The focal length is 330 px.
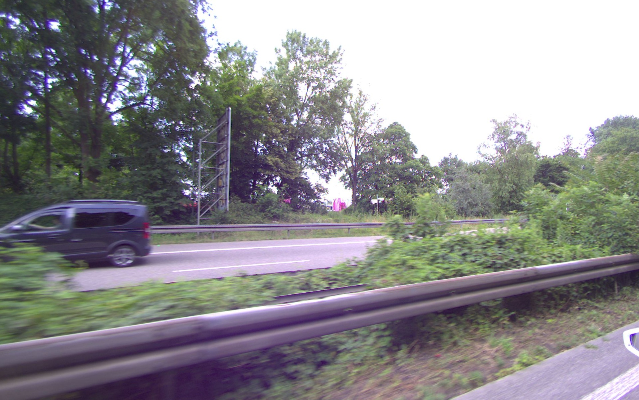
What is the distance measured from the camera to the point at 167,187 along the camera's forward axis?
685 inches

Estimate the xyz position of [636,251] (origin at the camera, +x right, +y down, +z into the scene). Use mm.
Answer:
(5383, 798, 5600)

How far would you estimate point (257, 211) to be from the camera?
67.2 feet

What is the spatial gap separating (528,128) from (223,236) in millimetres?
36737

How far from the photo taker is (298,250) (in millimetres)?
12473

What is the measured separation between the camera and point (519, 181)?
121ft

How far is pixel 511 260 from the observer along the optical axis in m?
4.30

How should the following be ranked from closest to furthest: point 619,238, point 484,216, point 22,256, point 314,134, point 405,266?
point 22,256, point 405,266, point 619,238, point 314,134, point 484,216

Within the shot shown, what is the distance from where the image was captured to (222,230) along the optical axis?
56.6 ft

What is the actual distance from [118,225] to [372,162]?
3733 centimetres

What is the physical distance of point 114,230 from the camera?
9.01 m

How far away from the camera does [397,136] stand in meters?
46.6

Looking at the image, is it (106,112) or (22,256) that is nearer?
(22,256)

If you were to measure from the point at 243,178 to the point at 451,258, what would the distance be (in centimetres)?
2273

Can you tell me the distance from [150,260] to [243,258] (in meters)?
2.73

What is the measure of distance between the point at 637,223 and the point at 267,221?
54.8 ft

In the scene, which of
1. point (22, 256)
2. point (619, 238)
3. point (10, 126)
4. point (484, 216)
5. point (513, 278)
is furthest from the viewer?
point (484, 216)

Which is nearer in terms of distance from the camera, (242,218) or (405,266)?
(405,266)

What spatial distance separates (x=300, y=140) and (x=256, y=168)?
4.23 m

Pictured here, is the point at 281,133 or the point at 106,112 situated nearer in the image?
the point at 106,112

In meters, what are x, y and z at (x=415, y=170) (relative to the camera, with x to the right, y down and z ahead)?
(12.73, -4.18, 44.49)

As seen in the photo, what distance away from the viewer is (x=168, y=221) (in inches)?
387

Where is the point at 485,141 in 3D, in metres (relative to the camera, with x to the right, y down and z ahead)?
(18.86, -6.76, 37.90)
